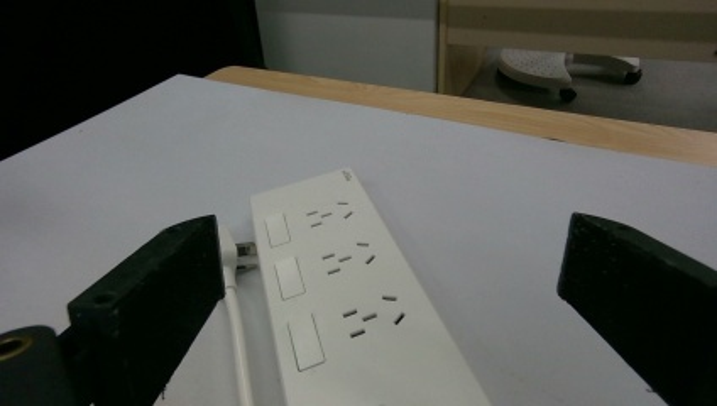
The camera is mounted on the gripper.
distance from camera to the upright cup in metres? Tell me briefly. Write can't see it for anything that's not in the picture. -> can't see it
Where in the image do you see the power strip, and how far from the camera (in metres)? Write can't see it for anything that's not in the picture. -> (339, 286), 0.211 m
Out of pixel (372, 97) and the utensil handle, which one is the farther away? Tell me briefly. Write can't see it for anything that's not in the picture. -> can't see it
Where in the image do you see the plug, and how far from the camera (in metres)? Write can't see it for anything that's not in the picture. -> (244, 254), 0.250 m
